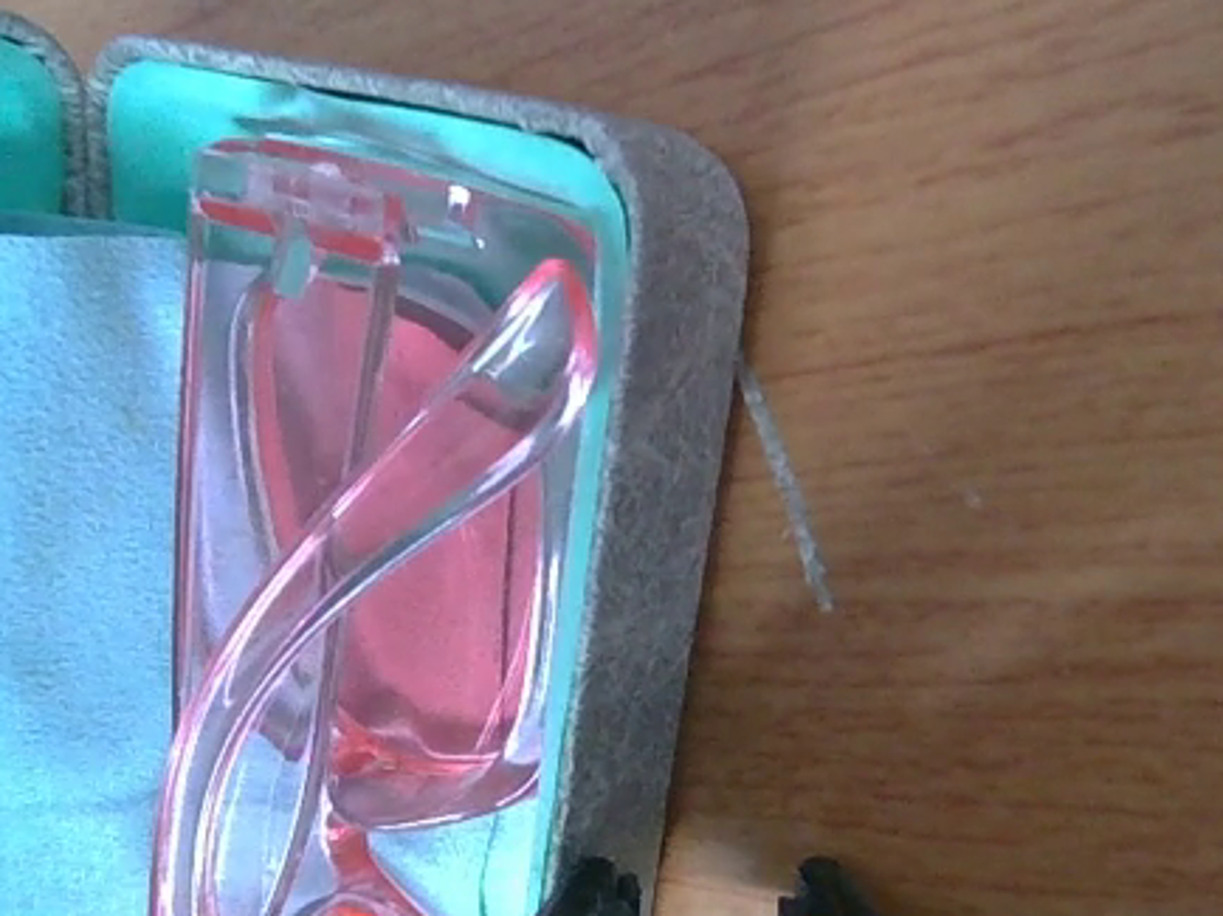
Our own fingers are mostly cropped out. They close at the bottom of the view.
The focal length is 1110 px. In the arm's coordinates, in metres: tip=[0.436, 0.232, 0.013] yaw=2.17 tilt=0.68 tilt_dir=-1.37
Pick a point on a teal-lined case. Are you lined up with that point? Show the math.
Teal-lined case: at (657, 418)
Spot straight below the gripper: (751, 872)
Gap right in the picture ≈ 0.001 m
Gap up in the picture ≈ 0.043 m
Picture right, in the arm's axes = (cos(yaw), sin(yaw)) = (cos(2.17), sin(2.17)) = (-0.564, 0.826)
Picture up, in the arm's axes = (-sin(yaw), cos(yaw)) = (-0.826, -0.564)
Move = gap right × picture right + gap up × picture up = 0.001 × (-0.564, 0.826) + 0.043 × (-0.826, -0.564) = (-0.036, -0.023) m
Target = tip + move = (0.436, 0.232) + (-0.036, -0.023) = (0.400, 0.209) m
Distance to move = √((-0.036)² + (-0.023)²) = 0.043 m
Lined up (within 0.02 m)? 0.043 ≥ 0.02, so no
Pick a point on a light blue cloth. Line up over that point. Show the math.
Light blue cloth: at (52, 700)
Spot straight below the gripper: (751, 872)
Gap right in the picture ≈ -0.061 m
Gap up in the picture ≈ 0.013 m
Picture right, in the arm's axes = (cos(yaw), sin(yaw)) = (cos(2.17), sin(2.17)) = (-0.564, 0.826)
Picture up, in the arm's axes = (-sin(yaw), cos(yaw)) = (-0.826, -0.564)
Move = gap right × picture right + gap up × picture up = -0.061 × (-0.564, 0.826) + 0.013 × (-0.826, -0.564) = (0.024, -0.058) m
Target = tip + move = (0.436, 0.232) + (0.024, -0.058) = (0.460, 0.174) m
Distance to move = √(0.024² + (-0.058)²) = 0.063 m
Lined up before the move (within 0.02 m)? 0.063 ≥ 0.02, so no
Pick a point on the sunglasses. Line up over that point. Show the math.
Sunglasses: at (404, 559)
Spot straight below the gripper: (751, 872)
Gap right in the picture ≈ -0.022 m
Gap up in the picture ≈ 0.030 m
Picture right, in the arm's axes = (cos(yaw), sin(yaw)) = (cos(2.17), sin(2.17)) = (-0.564, 0.826)
Picture up, in the arm's axes = (-sin(yaw), cos(yaw)) = (-0.826, -0.564)
Move = gap right × picture right + gap up × picture up = -0.022 × (-0.564, 0.826) + 0.030 × (-0.826, -0.564) = (-0.012, -0.035) m
Target = tip + move = (0.436, 0.232) + (-0.012, -0.035) = (0.424, 0.197) m
Distance to move = √((-0.012)² + (-0.035)²) = 0.037 m
Lined up before the move (within 0.02 m)? 0.037 ≥ 0.02, so no
